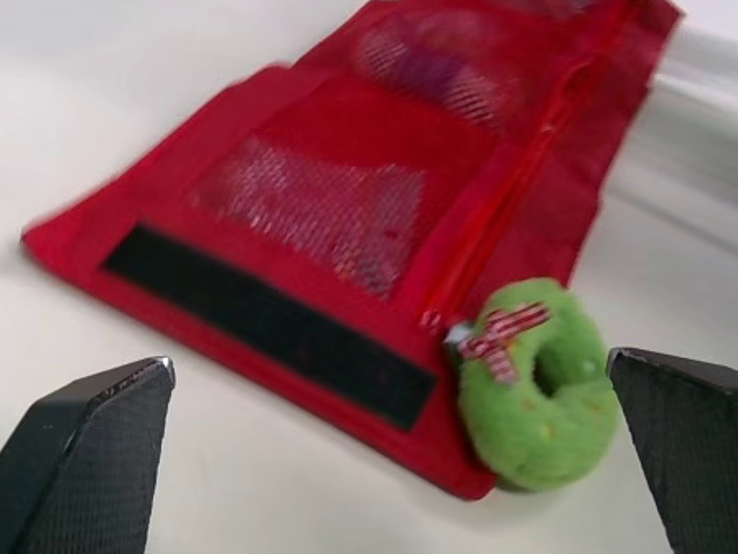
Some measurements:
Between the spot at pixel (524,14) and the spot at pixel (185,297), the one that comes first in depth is the spot at pixel (185,297).
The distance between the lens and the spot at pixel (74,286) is 20 cm.
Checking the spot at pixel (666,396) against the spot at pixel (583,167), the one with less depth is the spot at pixel (666,396).
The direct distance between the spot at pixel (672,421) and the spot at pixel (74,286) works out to 17 cm.
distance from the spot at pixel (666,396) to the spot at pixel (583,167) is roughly 25 cm
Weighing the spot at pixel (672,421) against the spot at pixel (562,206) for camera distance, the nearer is the spot at pixel (672,421).
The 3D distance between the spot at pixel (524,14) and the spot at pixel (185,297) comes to 31 cm.
